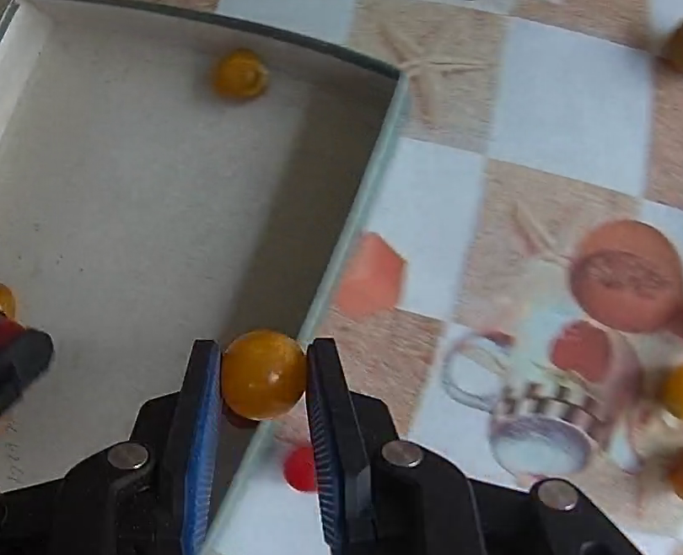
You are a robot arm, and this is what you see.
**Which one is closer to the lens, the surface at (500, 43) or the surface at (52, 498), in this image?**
The surface at (52, 498)

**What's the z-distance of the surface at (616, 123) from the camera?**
17.9 centimeters

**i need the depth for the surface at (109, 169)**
21.3 centimeters

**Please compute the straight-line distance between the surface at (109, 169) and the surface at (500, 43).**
17.9 centimeters

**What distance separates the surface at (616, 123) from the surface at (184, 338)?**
19.4 centimeters

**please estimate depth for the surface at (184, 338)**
20.1 centimeters

